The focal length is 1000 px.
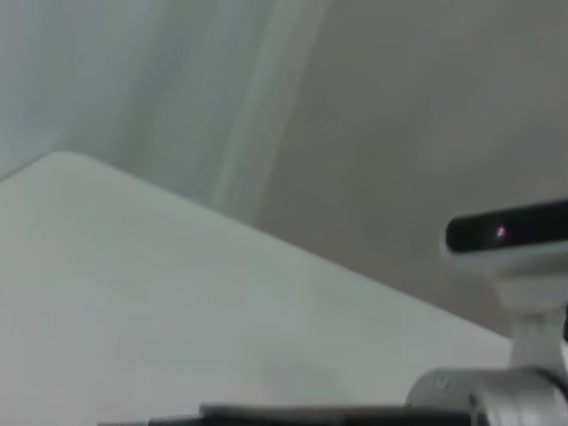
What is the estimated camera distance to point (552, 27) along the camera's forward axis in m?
1.489

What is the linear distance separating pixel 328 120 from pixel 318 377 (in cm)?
94.7

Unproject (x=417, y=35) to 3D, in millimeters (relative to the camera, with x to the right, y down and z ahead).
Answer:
(197, -266, 1521)

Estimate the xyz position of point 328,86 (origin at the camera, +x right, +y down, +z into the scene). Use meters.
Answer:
(0.069, -0.198, 1.575)

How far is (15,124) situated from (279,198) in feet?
3.095

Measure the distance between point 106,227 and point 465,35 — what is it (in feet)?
2.949

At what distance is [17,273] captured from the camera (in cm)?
66.4

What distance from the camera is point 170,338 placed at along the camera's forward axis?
661mm

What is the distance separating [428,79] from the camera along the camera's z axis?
154.2cm

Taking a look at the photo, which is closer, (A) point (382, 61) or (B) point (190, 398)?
(B) point (190, 398)

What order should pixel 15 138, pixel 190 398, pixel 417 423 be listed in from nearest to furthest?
pixel 417 423 → pixel 190 398 → pixel 15 138

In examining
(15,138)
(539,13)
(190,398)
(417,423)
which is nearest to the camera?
(417,423)

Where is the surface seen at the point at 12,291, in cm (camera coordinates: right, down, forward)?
(-17.8, 5.2, 64.7)

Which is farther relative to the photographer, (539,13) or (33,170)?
(539,13)

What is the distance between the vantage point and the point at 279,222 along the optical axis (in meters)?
1.676

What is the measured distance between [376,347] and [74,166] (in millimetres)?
285

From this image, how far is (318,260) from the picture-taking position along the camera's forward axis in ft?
2.685

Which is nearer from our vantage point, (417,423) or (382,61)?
(417,423)

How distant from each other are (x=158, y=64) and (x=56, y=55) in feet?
0.748

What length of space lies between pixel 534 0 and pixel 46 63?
93.4 cm

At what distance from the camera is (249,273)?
765 mm

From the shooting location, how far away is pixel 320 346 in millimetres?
715

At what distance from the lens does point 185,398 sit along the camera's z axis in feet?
2.015
